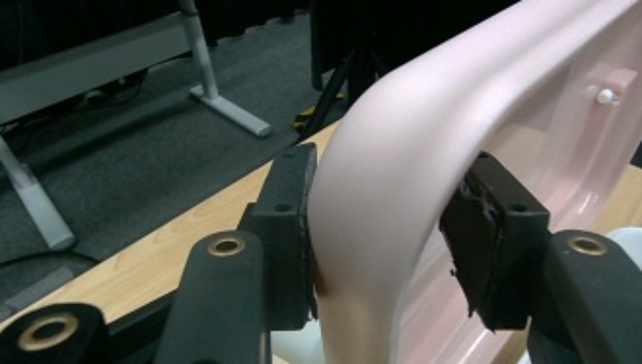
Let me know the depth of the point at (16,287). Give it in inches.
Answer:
48.6
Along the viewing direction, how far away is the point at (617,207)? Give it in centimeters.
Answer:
42.1
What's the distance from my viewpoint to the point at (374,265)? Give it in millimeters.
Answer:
76
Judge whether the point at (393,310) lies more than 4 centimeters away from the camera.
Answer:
yes
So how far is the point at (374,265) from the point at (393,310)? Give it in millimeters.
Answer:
10
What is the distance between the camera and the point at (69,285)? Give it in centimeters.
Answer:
39.2
